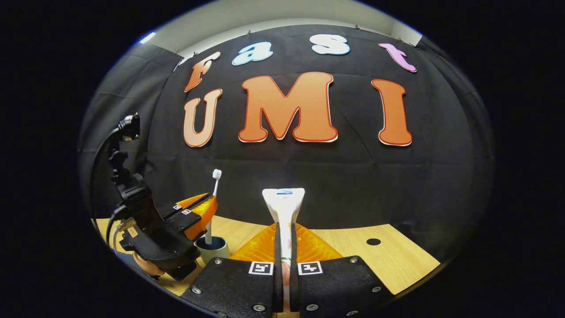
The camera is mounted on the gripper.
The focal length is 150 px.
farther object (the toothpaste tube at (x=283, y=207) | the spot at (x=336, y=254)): toothpaste tube at (x=283, y=207)
